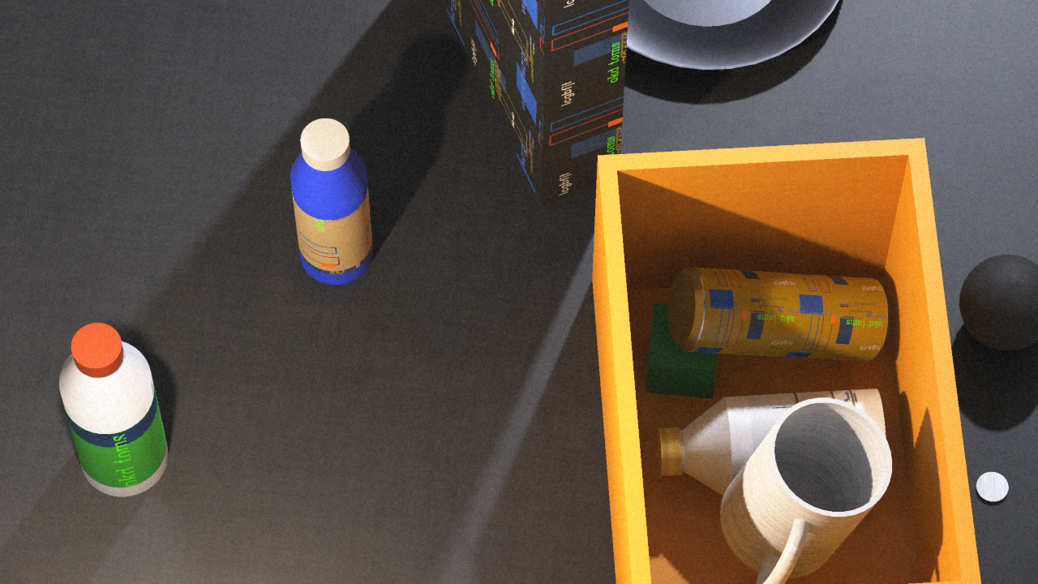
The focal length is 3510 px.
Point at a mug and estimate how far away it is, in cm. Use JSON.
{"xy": [820, 472], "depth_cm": 215.4}
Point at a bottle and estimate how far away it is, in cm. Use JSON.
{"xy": [113, 412], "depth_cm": 211.6}
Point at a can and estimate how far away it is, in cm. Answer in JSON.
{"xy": [778, 315], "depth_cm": 218.6}
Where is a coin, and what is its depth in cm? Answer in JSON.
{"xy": [992, 487], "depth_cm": 222.5}
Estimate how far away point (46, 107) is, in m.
2.35
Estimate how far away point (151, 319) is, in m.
2.28
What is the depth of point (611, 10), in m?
2.12
